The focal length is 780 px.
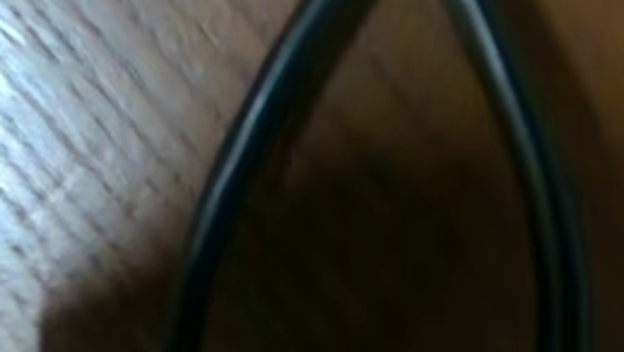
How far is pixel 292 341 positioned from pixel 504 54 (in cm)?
4.2

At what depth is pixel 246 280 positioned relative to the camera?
98 mm

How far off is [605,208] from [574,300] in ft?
0.037

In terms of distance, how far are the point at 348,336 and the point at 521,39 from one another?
0.040 metres

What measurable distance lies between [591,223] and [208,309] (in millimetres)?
45

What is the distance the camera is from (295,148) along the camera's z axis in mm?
92

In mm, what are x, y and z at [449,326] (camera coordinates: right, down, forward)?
(16, 18, 100)

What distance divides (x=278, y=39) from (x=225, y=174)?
0.016m

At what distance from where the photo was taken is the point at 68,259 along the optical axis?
0.316 ft

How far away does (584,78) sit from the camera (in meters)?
0.091

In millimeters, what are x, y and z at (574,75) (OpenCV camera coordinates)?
(27, -11, 91)

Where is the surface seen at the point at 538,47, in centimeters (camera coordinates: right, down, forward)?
(2.3, -1.4, 9.0)

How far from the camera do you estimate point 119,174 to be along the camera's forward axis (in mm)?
93

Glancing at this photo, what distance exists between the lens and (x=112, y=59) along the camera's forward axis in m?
0.088

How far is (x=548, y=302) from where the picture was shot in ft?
0.304

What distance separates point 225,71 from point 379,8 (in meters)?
0.018

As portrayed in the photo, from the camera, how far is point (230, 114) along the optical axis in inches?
3.59

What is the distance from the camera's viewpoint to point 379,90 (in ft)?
0.298
